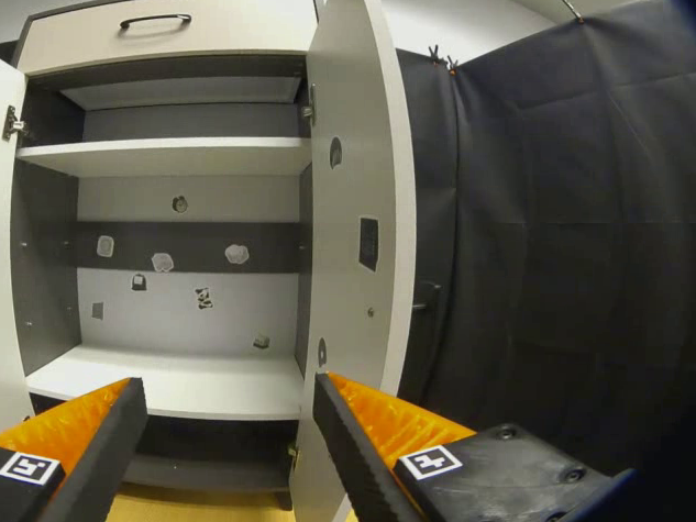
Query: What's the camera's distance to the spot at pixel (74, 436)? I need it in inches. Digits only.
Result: 2.4
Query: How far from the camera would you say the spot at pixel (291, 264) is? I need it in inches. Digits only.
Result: 24.1
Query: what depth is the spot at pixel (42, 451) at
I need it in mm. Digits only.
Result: 47
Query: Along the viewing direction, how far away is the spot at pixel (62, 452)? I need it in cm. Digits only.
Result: 5.2
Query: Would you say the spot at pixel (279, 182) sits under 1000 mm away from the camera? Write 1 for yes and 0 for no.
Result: 1
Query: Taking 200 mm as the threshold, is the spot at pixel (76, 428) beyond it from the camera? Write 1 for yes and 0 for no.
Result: 0
